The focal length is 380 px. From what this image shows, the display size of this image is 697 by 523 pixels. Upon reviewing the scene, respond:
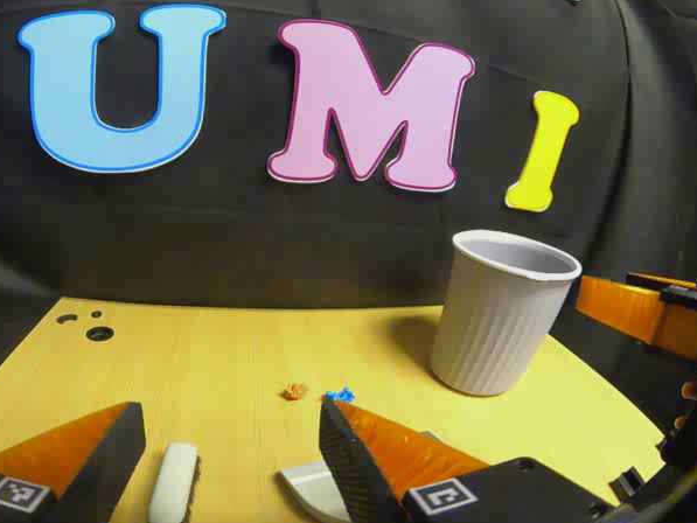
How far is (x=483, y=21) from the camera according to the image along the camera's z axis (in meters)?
0.54

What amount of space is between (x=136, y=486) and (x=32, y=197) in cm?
56.0

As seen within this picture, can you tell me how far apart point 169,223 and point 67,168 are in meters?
0.21

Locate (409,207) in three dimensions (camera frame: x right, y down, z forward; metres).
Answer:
(0.116, -0.110, 0.685)

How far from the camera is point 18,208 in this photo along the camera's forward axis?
0.46m

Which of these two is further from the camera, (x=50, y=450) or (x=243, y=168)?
(x=243, y=168)

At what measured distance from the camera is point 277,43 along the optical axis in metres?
0.47

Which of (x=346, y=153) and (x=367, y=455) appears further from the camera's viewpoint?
(x=346, y=153)

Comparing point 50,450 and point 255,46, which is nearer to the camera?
point 50,450

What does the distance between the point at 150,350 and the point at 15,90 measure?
0.56 meters

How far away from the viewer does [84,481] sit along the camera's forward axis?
0.240 feet

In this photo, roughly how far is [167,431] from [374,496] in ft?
1.40

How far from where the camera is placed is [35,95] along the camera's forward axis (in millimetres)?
371

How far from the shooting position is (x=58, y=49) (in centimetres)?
34.8

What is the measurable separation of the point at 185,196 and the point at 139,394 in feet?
1.21

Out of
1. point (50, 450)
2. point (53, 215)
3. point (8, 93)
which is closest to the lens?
point (50, 450)

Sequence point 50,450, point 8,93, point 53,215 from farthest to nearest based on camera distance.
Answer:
point 53,215 > point 8,93 > point 50,450

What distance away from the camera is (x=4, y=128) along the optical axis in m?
0.38

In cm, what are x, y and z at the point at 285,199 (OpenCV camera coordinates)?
(-10.4, -11.9, 61.3)

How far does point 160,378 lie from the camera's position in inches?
19.50

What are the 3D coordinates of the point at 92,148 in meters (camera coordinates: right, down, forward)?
(-0.389, -0.204, 0.457)

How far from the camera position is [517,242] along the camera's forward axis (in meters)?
0.65

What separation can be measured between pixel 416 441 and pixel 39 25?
708 millimetres
